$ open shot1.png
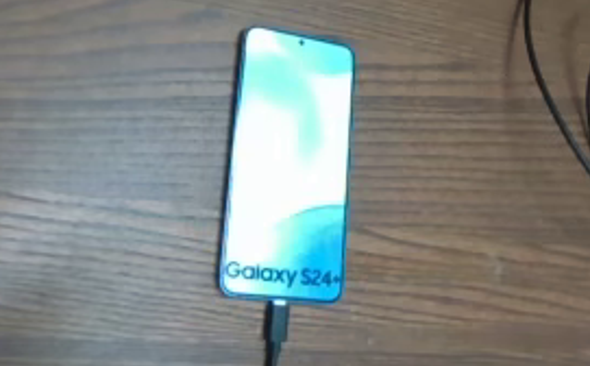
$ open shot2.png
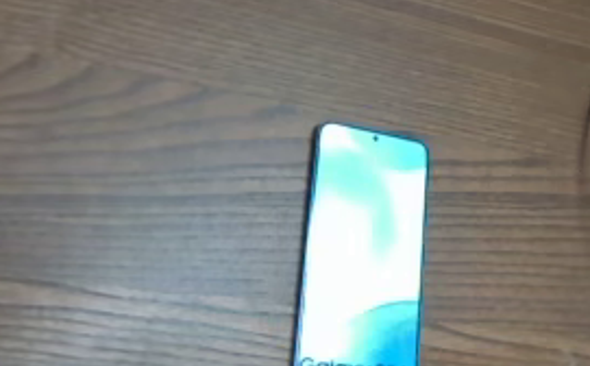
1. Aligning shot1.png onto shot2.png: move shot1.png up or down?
down
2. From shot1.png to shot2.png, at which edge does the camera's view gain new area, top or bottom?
top
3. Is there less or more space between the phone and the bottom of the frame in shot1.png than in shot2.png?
more
